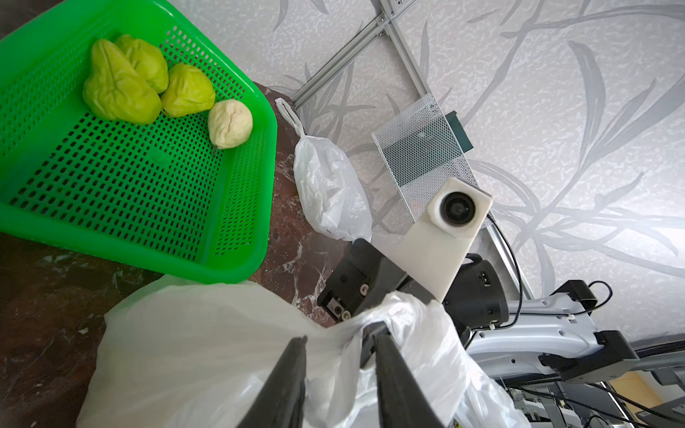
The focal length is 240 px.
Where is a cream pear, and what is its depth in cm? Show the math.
Pixel: (229, 123)
Edges: (208, 127), (252, 120)
Span in the image = √((252 - 208)² + (127 - 120)²) = 45 px
Physical span ≈ 7.6 cm
Depth = focal length × physical span / span in the image = 240 × 7.6 / 45 = 40.5 cm
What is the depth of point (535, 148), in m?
0.622
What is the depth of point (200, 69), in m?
0.421
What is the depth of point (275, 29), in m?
0.588
